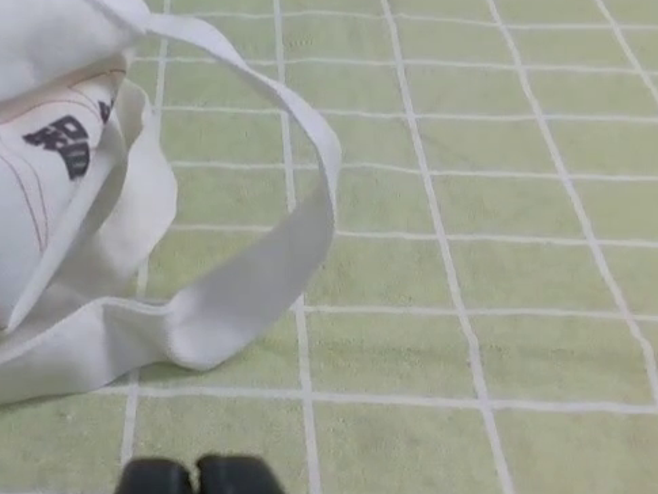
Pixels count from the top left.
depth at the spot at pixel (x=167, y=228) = 368 mm
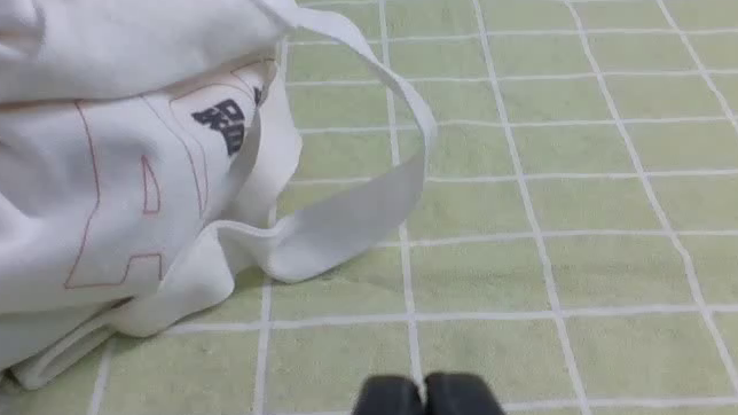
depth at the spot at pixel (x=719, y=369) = 300 mm
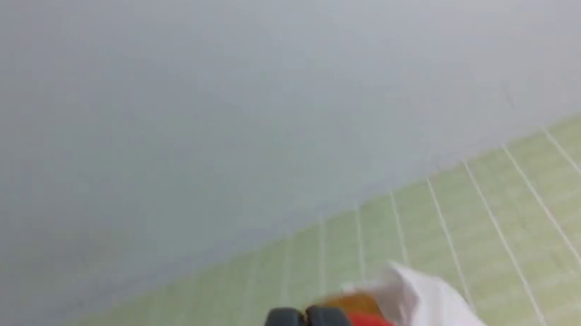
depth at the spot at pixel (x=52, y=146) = 686 mm
